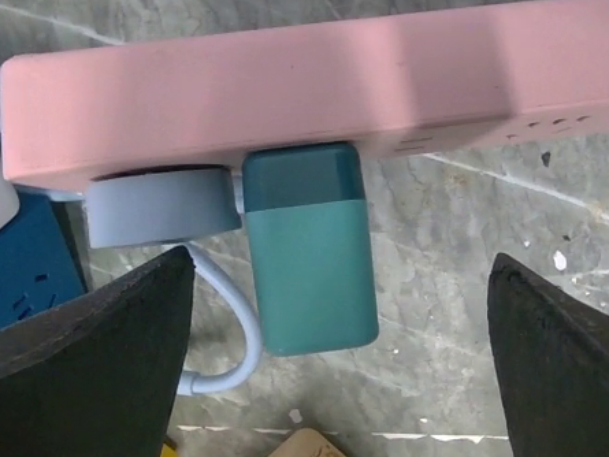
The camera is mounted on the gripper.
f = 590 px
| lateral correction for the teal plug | 0.6 centimeters to the left. |
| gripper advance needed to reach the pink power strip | 2.4 centimeters. |
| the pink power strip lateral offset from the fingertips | 4.3 centimeters to the right. |
